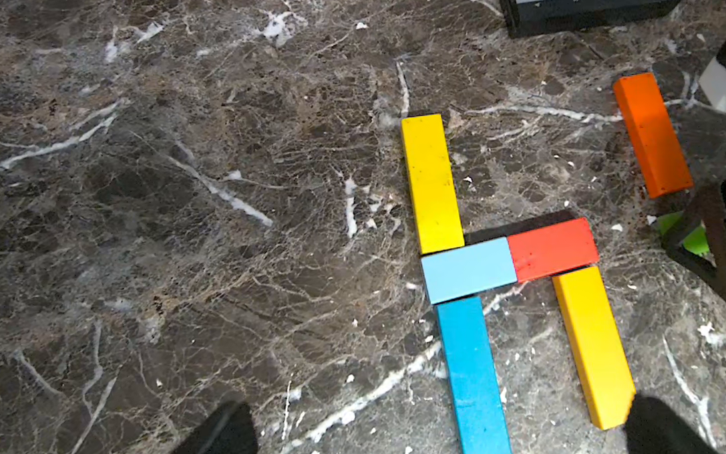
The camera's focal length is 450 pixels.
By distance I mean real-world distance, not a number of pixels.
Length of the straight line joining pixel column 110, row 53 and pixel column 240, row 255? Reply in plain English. The 3D distance between pixel column 110, row 53 and pixel column 240, row 255 comes to 17.2 cm.
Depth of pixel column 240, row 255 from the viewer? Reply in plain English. Pixel column 240, row 255 lies at roughly 31.9 cm from the camera.
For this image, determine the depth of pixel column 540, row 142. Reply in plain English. Relative to the camera, pixel column 540, row 142 sits at a depth of 32.2 cm.
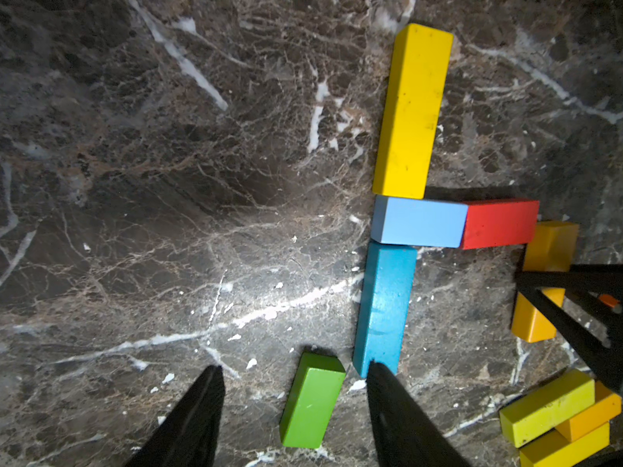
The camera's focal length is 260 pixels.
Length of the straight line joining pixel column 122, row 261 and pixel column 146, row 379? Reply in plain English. The 3D distance between pixel column 122, row 261 and pixel column 146, row 379 comes to 7.5 cm.
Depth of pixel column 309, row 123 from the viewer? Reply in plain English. Pixel column 309, row 123 lies at roughly 15.5 cm from the camera.
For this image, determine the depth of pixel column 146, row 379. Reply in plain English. Relative to the camera, pixel column 146, row 379 sits at a depth of 16.2 cm.
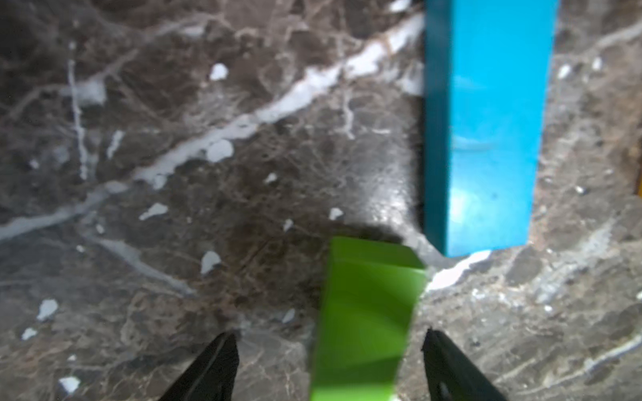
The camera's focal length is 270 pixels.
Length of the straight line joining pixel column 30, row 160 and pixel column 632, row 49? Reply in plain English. The 3D distance between pixel column 30, row 160 and pixel column 632, row 49 comes to 18.9 cm.
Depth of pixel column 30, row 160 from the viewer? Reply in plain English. Pixel column 30, row 160 lies at roughly 7.7 cm from the camera.
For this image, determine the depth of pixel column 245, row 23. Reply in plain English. Relative to the camera, pixel column 245, row 23 sits at a depth of 7.2 cm.
